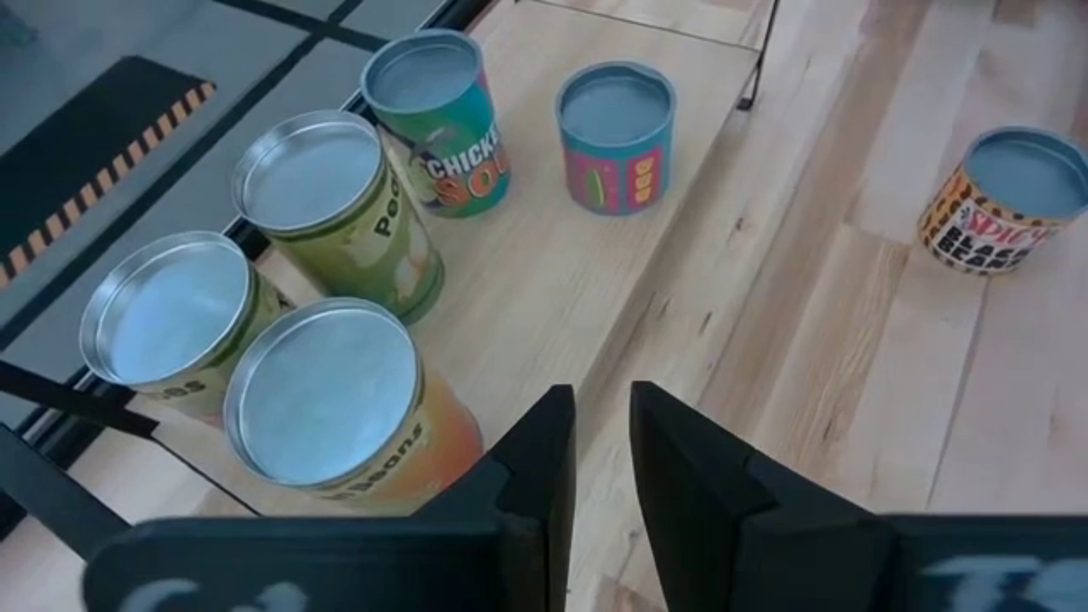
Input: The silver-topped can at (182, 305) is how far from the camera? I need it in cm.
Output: 21.8 centimetres.
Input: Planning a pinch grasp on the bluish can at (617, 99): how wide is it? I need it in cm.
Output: 5.8 centimetres.
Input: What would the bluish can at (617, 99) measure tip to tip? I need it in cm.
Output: 8.5 centimetres.
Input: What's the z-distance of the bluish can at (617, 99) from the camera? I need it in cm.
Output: 30.2 centimetres.
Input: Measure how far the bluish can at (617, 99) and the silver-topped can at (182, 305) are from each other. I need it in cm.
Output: 23.2 centimetres.
